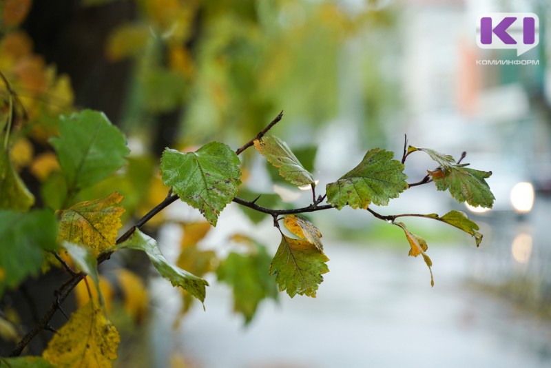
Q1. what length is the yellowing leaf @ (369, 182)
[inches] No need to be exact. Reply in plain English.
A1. Tip to tip, the yellowing leaf @ (369, 182) measures about 2 inches.

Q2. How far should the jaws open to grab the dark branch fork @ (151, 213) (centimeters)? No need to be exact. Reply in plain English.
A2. Side to side, the width of the dark branch fork @ (151, 213) is about 12 centimeters.

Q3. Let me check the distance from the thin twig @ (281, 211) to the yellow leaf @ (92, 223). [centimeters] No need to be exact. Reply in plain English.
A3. The 3D distance between the thin twig @ (281, 211) and the yellow leaf @ (92, 223) comes to 11 centimeters.

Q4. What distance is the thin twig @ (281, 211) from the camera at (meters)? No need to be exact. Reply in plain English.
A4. Measured from the camera, the thin twig @ (281, 211) is 0.48 meters away.

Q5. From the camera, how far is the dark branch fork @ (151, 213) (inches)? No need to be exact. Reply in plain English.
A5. From the lens, the dark branch fork @ (151, 213) is about 19 inches away.

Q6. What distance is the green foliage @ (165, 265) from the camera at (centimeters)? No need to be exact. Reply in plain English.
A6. From where the picture was taken, the green foliage @ (165, 265) is about 46 centimeters away.

